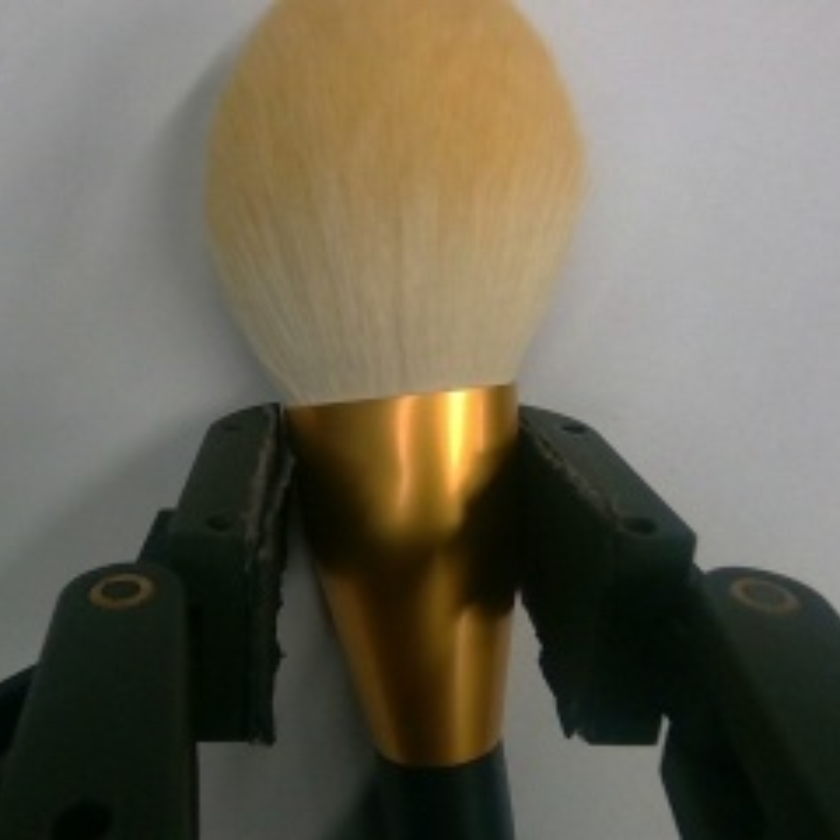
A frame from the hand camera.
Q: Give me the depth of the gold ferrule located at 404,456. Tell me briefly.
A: It's roughly 7.7 cm from the lens.
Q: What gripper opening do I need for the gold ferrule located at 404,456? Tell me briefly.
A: 2.1 cm
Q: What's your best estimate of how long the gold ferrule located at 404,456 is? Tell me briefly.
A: close to 4.1 cm
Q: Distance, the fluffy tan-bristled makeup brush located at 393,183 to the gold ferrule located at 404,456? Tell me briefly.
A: ~2.7 cm
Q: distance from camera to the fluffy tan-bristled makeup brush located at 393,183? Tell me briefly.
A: The fluffy tan-bristled makeup brush located at 393,183 sits about 6.9 cm away.
